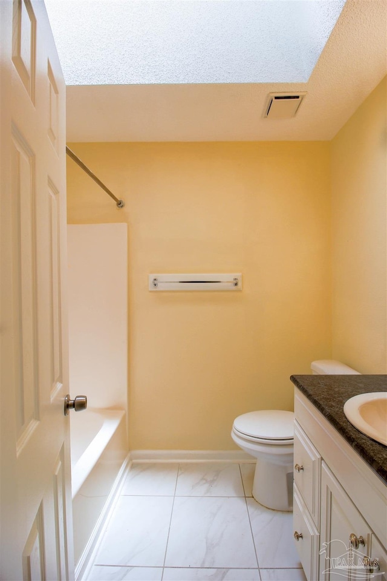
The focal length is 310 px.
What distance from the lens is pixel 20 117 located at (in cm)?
62

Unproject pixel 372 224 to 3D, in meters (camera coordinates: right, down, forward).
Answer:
(0.97, -0.36, 1.68)

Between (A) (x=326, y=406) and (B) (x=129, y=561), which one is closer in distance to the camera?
(A) (x=326, y=406)

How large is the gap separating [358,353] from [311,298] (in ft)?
1.62

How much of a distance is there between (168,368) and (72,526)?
1.25 meters

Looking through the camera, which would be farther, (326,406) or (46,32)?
(326,406)

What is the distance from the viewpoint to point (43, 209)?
2.56 ft

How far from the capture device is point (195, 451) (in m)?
2.21

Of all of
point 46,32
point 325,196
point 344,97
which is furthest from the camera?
point 325,196

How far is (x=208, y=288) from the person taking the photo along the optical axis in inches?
85.4

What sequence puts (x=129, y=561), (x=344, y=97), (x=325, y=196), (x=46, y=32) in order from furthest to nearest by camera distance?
(x=325, y=196) → (x=344, y=97) → (x=129, y=561) → (x=46, y=32)

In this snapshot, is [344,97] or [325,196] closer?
[344,97]

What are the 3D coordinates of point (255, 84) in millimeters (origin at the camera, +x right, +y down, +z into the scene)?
(312, -1036, 1564)

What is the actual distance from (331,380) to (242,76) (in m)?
1.50

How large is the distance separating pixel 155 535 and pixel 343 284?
179 cm

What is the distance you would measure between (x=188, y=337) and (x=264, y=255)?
79cm

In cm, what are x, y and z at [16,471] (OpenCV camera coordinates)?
(-32, 33, 57)

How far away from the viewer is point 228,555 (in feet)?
4.72

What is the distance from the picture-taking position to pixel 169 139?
2164 millimetres

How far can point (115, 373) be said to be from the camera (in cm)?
218

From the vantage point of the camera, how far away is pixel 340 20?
1214 mm

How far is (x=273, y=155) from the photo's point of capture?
2.20 meters

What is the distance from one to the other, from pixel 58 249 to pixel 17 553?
2.35 ft
